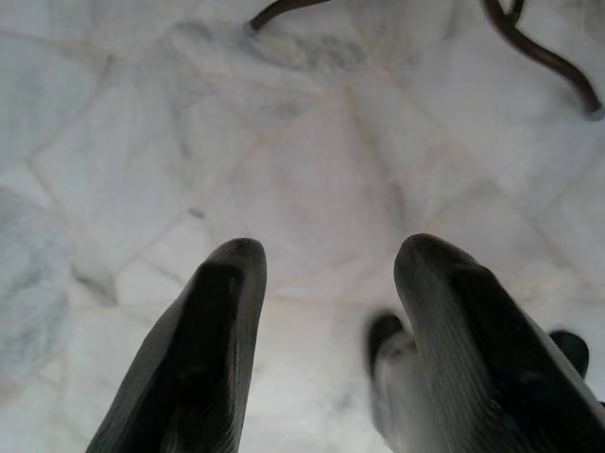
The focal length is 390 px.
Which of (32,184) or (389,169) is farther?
(32,184)

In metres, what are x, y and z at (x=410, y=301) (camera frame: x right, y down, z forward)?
(0.026, 0.018, 0.095)

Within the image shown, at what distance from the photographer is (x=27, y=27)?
86.1cm

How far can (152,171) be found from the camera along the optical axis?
775 mm

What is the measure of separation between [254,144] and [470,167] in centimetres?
39.1

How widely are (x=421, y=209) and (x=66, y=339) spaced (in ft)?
2.34

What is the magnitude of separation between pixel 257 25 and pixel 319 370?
0.65 m

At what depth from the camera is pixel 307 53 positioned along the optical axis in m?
0.73

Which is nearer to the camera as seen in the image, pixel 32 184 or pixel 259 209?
pixel 259 209

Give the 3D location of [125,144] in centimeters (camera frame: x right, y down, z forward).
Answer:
(-37.7, -17.5, 80.2)

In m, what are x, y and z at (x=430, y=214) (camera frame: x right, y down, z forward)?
(0.216, -0.024, 0.662)

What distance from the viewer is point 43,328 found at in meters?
0.76

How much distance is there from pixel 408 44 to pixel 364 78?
0.385ft

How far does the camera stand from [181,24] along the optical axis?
0.81 m

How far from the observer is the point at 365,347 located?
65.9cm

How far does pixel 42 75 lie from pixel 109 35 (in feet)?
0.58

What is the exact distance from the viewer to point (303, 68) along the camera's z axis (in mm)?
731

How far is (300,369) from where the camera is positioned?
671mm

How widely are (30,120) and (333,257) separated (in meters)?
0.74

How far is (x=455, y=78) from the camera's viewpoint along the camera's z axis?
721 millimetres
